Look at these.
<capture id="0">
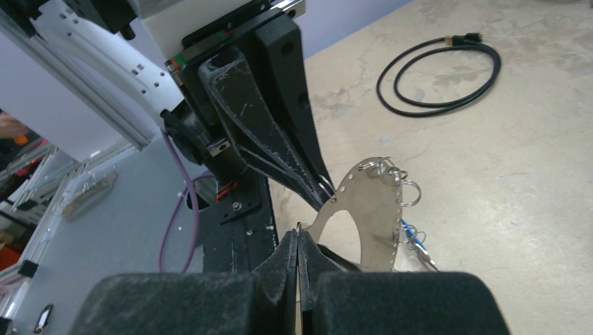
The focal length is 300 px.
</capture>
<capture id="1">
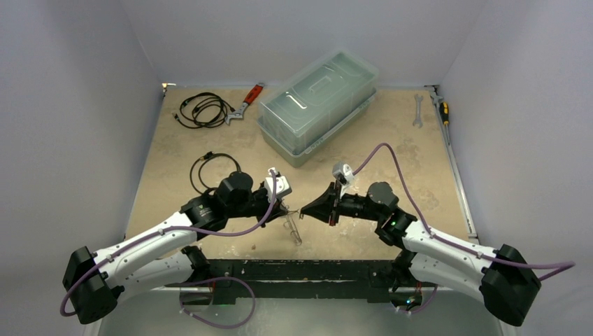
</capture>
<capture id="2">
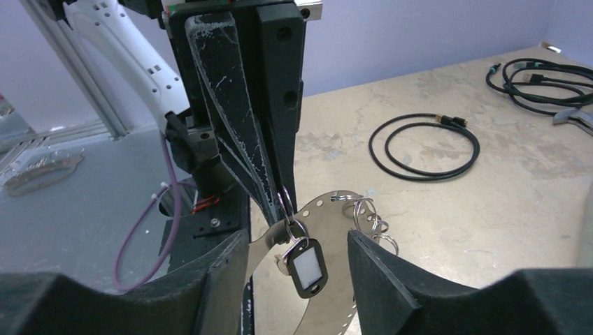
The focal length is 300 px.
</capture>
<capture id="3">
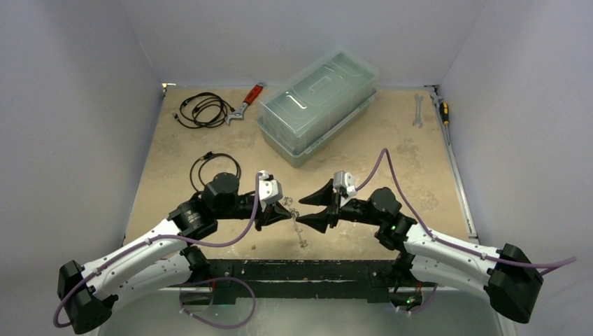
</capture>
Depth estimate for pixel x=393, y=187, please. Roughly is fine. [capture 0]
~21 centimetres
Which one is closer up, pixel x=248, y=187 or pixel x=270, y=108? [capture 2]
Pixel x=270, y=108
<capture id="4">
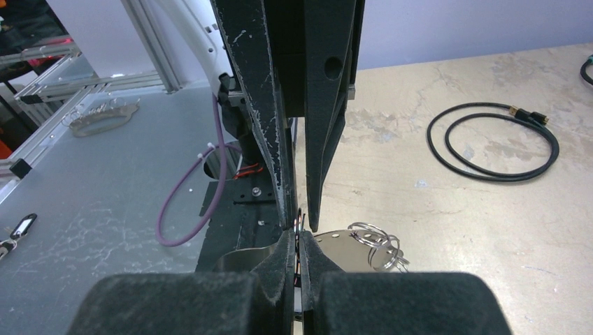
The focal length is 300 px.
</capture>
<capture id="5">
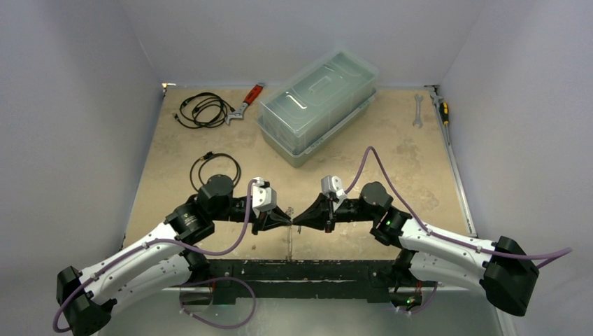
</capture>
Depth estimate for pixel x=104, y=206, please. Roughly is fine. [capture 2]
~51 centimetres
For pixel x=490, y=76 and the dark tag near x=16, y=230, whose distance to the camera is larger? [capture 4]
Pixel x=490, y=76
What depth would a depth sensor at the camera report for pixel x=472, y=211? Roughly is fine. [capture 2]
~39 centimetres
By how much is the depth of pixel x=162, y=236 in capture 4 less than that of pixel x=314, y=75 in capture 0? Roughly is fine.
20 centimetres
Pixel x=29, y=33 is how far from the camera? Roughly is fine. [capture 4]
~121 centimetres
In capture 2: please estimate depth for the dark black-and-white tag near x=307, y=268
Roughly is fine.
~17 centimetres
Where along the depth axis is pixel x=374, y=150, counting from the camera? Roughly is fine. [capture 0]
~41 centimetres
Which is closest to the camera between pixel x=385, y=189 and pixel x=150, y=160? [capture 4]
Pixel x=385, y=189
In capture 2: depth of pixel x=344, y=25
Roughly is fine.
~64 centimetres
